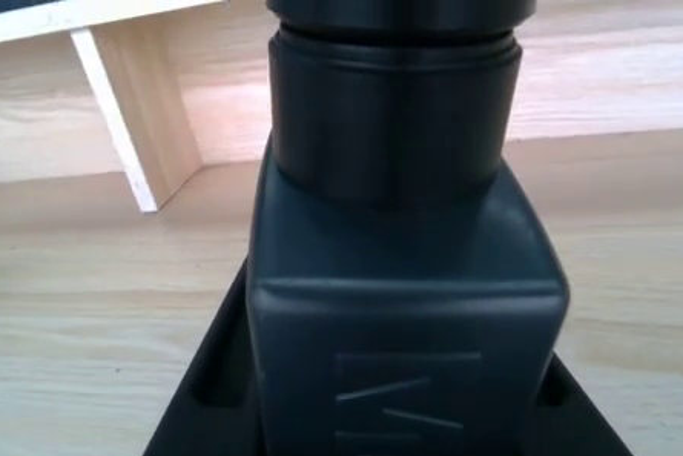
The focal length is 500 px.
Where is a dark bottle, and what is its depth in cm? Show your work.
Pixel: (409, 297)
Edges: (252, 241), (548, 241)
Apparent size = 548 − 252 = 296 px
True size ≈ 3.7 cm
Depth = focal length × true size ÷ apparent size = 500 × 3.7 ÷ 296 = 6.2 cm
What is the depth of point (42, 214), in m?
0.517
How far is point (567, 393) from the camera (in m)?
0.084
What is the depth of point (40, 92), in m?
0.546
